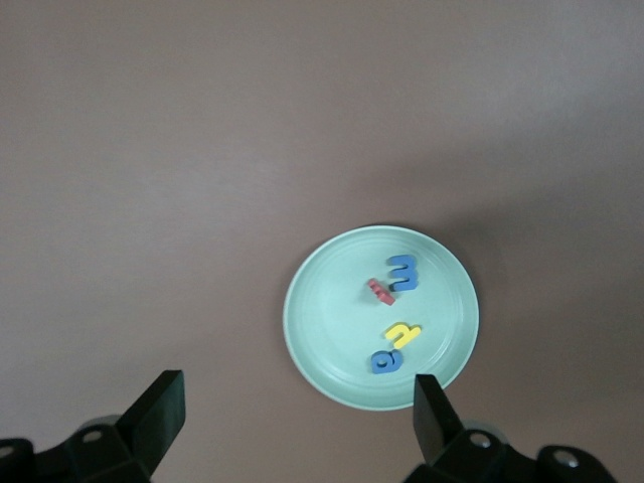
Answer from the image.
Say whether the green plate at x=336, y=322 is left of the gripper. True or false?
False.
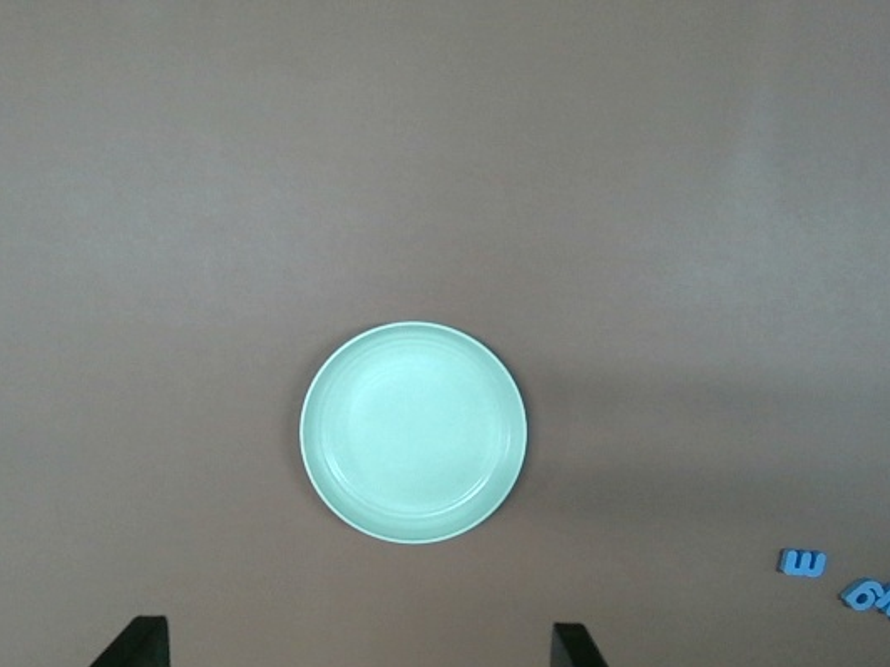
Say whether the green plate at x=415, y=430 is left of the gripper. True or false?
False.
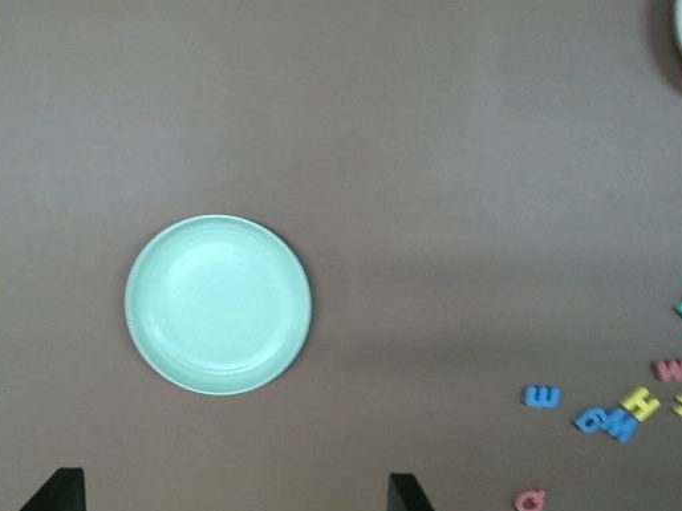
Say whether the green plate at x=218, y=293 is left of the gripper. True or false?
True.
